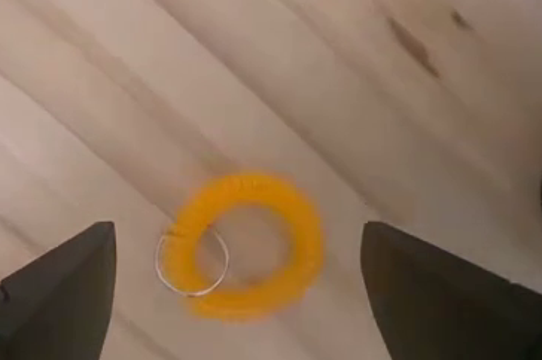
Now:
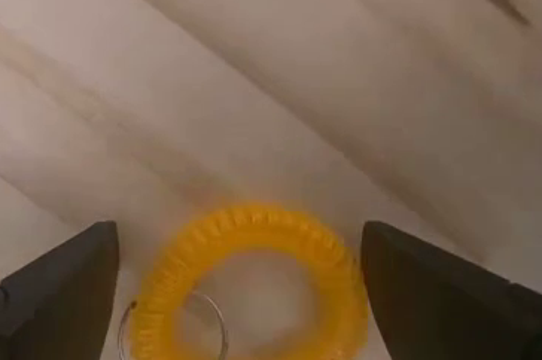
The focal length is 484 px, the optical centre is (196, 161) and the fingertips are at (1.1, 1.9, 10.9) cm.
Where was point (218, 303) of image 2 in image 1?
[222, 237]
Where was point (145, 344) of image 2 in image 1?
[171, 257]
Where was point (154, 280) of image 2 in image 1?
[179, 215]
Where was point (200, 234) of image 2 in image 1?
[214, 190]
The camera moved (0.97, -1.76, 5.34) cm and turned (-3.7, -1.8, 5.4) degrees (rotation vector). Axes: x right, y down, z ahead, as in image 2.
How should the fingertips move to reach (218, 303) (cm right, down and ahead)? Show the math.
Match in image 1: (222, 237)
Lens distortion: small
With the camera's turn undone = (222, 237) rotated by (3.7, 1.8, -5.4) degrees = (243, 202)
Disparity in y = 202 - 303 = -101 px
Pixels from centre = 202 - 161 = 41 px
Depth = (focal length * move down - pixels from centre * move ahead) / disparity = (484 * (-1.76) - 41 * 5.34) / (-101) = (-851.84 - 218.94) / (-101) = -1070.78 / (-101) = 10.6 cm
Right of the camera = (x - centre x) * depth / focal length = (218 - 196) * 10.6 / 484 = 0.5 cm
Down from the camera = (y - centre y) * depth / focal length = (303 - 161) * 10.6 / 484 = 3.1 cm
Offset = (right, down, depth) - fingertips = (0.5, 3.1, 10.6) - (1.1, 1.9, 10.9) = (-0.6, 1.2, -0.3) cm
Between the fingers? maybe
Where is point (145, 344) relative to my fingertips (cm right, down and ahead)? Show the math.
Match in image 1: (171, 257)
Lens distortion: small
With the camera's turn undone = (171, 257) rotated by (3.7, 1.8, -5.4) degrees = (194, 226)
Disparity in y = 226 - 344 = -118 px
Pixels from centre = 226 - 161 = 65 px
Depth = (focal length * move down - pixels from centre * move ahead) / disparity = (484 * (-1.76) - 65 * 5.34) / (-118) = (-851.84 - 347.1) / (-118) = -1198.94 / (-118) = 10.2 cm
Right of the camera = (x - centre x) * depth / focal length = (145 - 196) * 10.2 / 484 = -1.1 cm
Down from the camera = (y - centre y) * depth / focal length = (344 - 161) * 10.2 / 484 = 3.9 cm
Offset = (right, down, depth) - fingertips = (-1.1, 3.9, 10.2) - (1.1, 1.9, 10.9) = (-2.2, 2.0, -0.7) cm
Between the fingers? maybe
